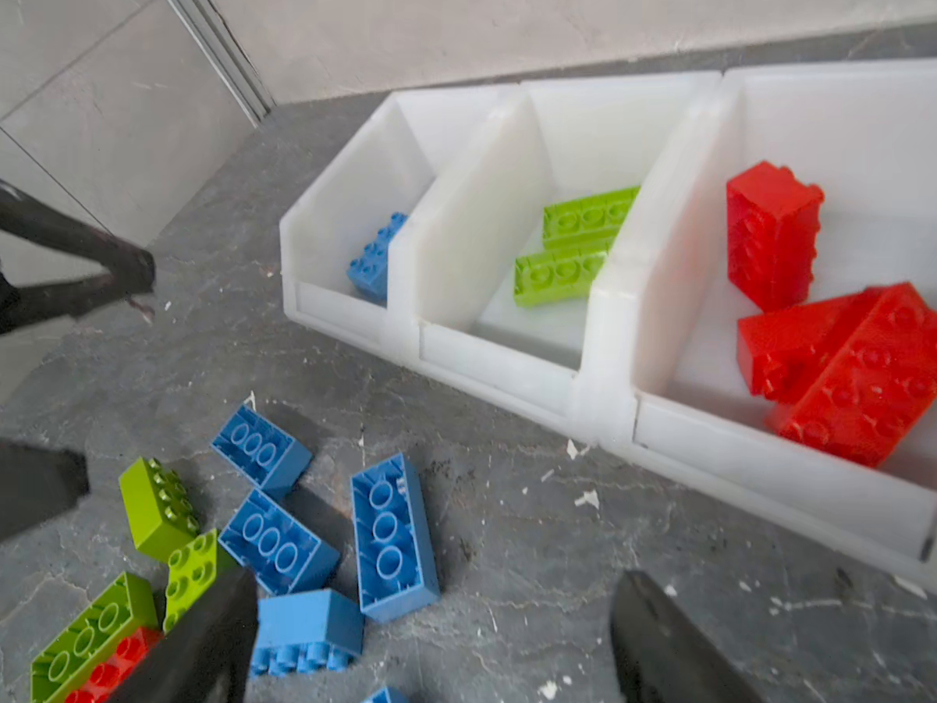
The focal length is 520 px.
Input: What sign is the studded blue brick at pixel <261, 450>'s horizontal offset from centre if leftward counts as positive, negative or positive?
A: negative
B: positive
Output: B
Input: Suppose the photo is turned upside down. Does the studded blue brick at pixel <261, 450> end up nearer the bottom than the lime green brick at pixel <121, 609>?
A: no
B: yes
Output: B
